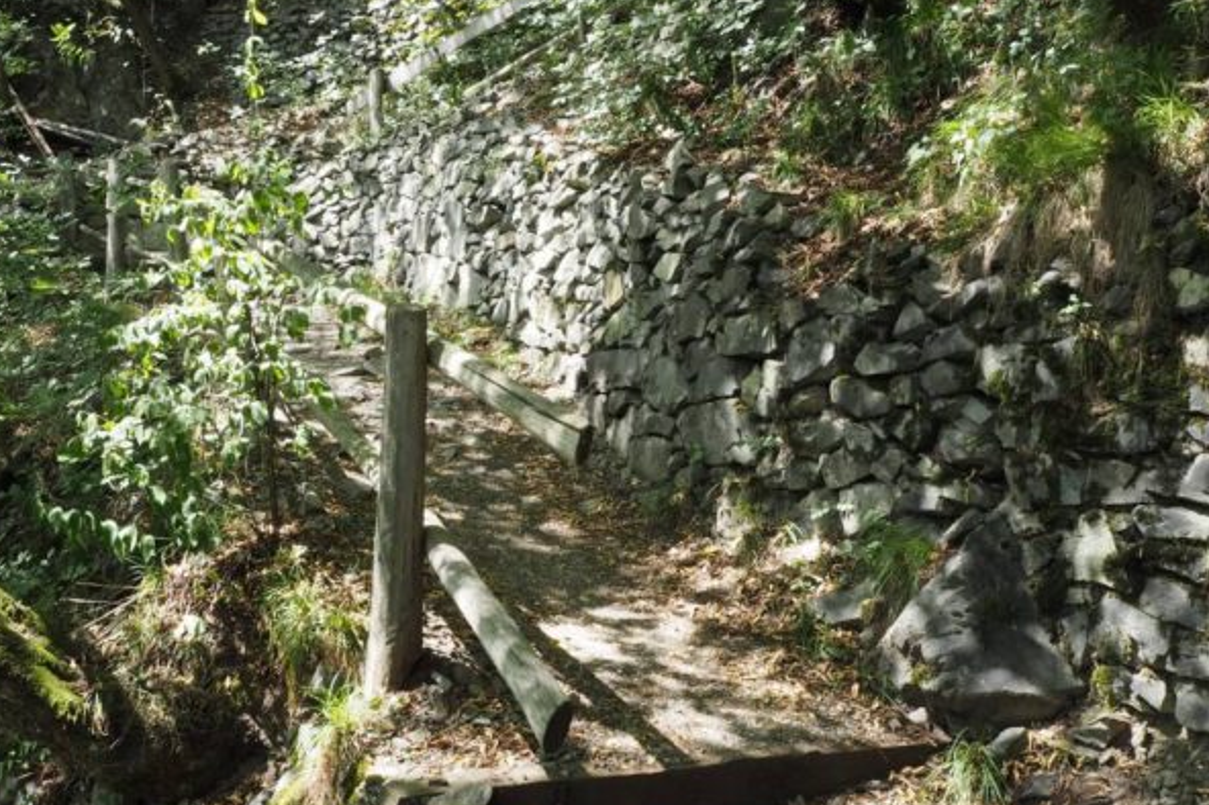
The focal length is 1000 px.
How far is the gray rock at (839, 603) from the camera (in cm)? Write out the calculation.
Edges: (811, 613), (877, 591)
True size ≈ 30.0 cm
Size in the image = √((877 - 811)² + (613 - 591)²) = 70 px
Depth = focal length · true size / size in the image = 1000 · 30.0 / 70 = 428.6 cm
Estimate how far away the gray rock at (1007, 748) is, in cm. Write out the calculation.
Edges: (991, 760), (1025, 727)
True size ≈ 16.7 cm
Size in the image = √((1025 - 991)² + (760 - 727)²) = 47 px
Depth = focal length · true size / size in the image = 1000 · 16.7 / 47 = 355.3 cm
